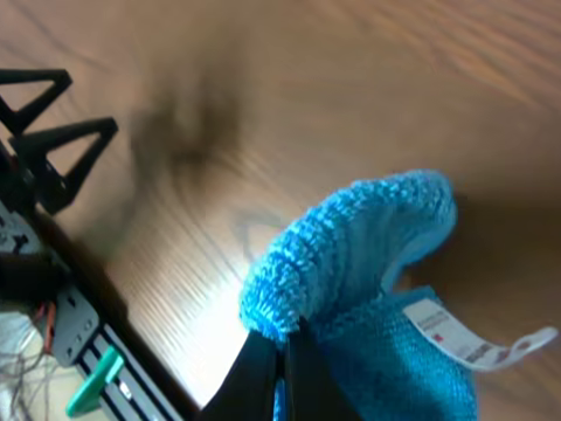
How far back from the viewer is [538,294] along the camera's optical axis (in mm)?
269

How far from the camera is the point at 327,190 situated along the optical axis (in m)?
0.342

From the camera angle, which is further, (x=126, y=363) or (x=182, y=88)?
(x=182, y=88)

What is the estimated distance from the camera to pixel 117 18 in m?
0.493

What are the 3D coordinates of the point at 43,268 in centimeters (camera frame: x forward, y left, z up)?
(39.6, 25.0, -6.1)

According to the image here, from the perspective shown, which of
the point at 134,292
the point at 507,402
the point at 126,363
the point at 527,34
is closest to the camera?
the point at 507,402

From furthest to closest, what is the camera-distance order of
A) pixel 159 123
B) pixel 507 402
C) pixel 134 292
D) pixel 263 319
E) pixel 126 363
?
pixel 159 123 → pixel 134 292 → pixel 126 363 → pixel 507 402 → pixel 263 319

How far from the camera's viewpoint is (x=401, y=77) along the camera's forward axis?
0.336 meters

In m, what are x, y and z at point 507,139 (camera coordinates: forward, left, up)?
(0.295, -0.178, 0.055)

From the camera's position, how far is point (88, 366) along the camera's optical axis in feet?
1.246

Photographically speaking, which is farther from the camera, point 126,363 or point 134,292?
point 134,292

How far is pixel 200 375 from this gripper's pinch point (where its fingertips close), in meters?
0.295

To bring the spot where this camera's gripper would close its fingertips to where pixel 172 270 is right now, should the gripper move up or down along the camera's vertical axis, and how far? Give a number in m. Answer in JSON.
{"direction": "down", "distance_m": 0.027}

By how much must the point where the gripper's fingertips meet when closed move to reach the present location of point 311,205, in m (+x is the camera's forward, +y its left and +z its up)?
(0.250, -0.029, 0.039)

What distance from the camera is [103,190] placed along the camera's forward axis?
0.444 m

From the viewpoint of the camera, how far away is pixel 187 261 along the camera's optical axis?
0.382 meters

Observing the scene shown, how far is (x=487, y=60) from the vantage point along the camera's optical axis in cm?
31.2

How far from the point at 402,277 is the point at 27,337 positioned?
0.409 meters

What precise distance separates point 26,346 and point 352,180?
0.400m

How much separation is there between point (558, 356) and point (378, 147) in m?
0.200

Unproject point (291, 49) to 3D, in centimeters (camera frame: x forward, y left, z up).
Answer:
(38.4, -1.1, 16.4)

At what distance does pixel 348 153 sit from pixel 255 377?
0.296 m

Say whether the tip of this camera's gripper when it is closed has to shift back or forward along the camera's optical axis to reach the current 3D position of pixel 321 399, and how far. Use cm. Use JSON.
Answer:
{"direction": "back", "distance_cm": 3.7}

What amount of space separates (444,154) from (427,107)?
4.5cm

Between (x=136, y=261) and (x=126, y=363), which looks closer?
(x=126, y=363)

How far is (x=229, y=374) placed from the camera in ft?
0.214

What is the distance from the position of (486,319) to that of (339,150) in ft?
0.589
